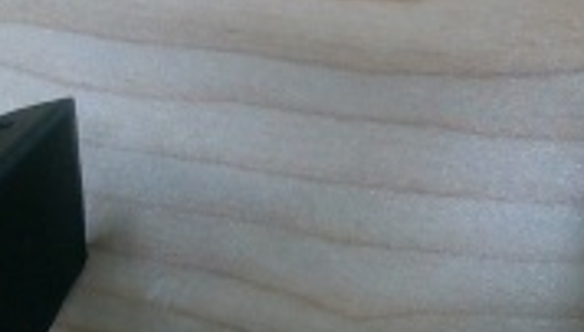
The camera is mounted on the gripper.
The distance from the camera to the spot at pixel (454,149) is 112mm.
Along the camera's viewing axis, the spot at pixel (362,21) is 120mm out.
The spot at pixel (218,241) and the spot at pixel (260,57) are 32mm apart.
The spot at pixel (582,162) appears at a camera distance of 111mm.
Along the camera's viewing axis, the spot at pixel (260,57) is 118mm out.
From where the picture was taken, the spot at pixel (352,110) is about 114mm away.
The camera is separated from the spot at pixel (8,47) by 119mm.
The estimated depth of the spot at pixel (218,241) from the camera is 107mm.
